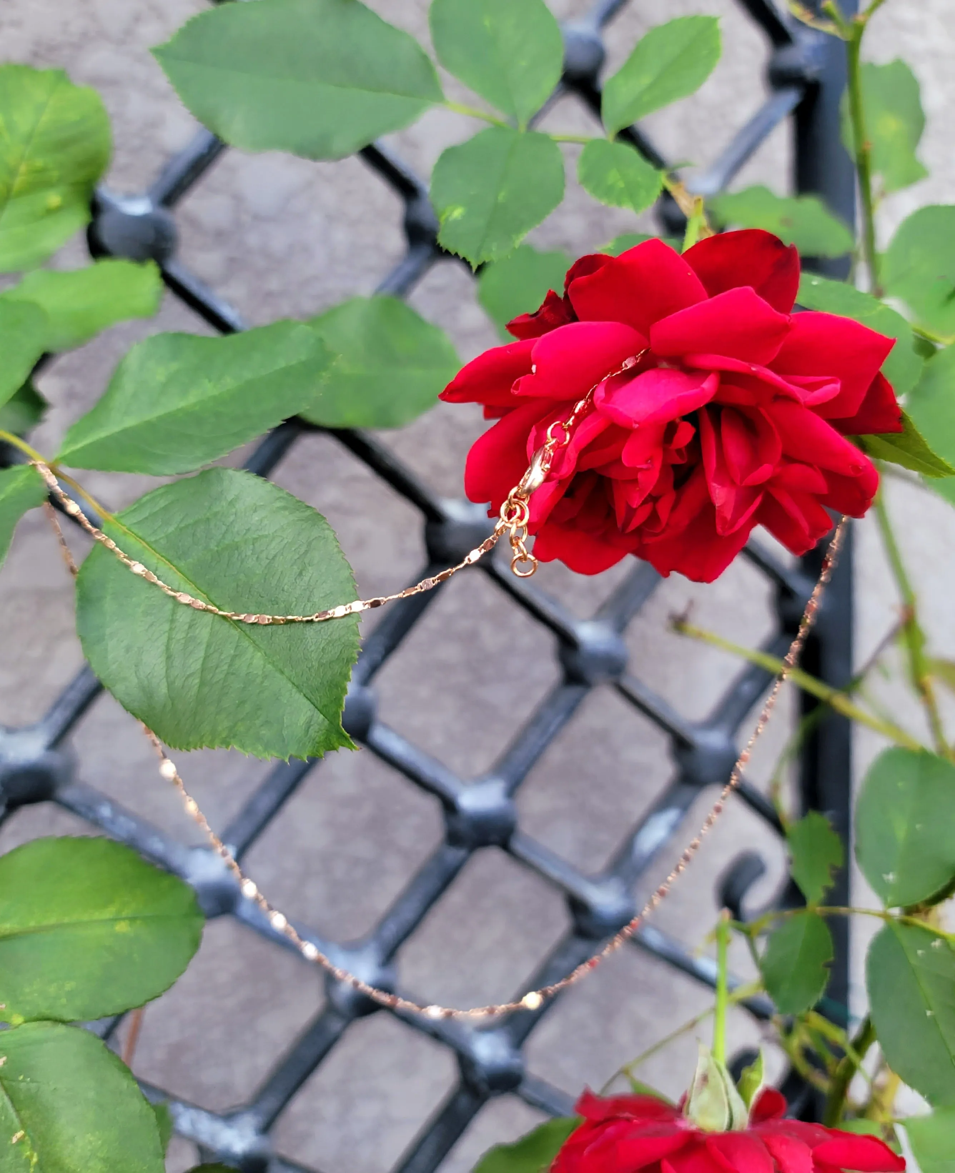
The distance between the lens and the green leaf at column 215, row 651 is 20.1 cm.
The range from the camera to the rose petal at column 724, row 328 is 17.2 cm.
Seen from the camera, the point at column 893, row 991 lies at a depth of 26.5 cm.
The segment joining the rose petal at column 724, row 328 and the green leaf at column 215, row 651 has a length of 10.2 cm.
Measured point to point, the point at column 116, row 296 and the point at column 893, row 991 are 23.4 cm apart.
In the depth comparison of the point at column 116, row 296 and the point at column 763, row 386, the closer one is the point at column 763, row 386.
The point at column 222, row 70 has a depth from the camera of 22.2 cm.
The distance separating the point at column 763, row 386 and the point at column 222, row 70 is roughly 12.6 cm.
